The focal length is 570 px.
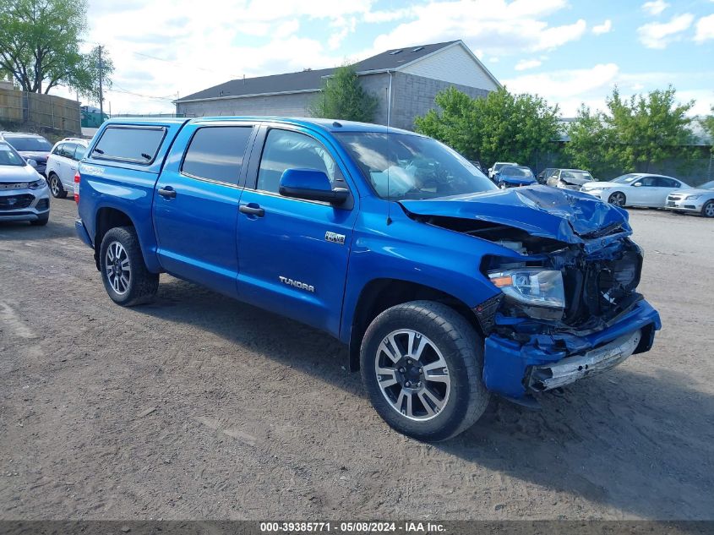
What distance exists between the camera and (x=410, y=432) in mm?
3572

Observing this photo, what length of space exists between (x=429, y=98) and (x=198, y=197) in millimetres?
37406

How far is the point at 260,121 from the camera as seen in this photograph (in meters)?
4.77

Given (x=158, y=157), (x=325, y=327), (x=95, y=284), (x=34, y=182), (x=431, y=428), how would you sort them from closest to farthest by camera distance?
(x=431, y=428), (x=325, y=327), (x=158, y=157), (x=95, y=284), (x=34, y=182)

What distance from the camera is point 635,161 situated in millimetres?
30703

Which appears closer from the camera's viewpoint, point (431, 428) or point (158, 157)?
point (431, 428)

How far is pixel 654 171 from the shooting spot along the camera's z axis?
101ft

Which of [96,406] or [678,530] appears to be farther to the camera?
[96,406]

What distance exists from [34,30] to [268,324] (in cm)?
5454

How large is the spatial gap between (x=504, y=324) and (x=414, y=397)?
78 centimetres

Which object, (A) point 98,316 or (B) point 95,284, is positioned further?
(B) point 95,284

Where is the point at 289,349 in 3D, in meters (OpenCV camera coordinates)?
(-0.60, 0.73, 5.05)

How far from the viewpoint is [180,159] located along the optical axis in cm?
536

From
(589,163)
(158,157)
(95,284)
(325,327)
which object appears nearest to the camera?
(325,327)

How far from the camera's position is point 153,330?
544 centimetres

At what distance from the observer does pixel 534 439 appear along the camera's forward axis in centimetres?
367

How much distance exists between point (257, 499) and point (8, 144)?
470 inches

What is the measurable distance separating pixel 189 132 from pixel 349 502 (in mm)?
3835

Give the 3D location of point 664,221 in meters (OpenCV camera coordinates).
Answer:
(9.93, -1.50, 18.27)

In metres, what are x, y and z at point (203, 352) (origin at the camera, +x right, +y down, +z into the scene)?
(-1.34, 0.74, 4.92)

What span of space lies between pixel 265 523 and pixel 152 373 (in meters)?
2.07

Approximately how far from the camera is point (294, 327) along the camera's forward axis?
5.62 meters

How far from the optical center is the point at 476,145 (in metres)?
33.1
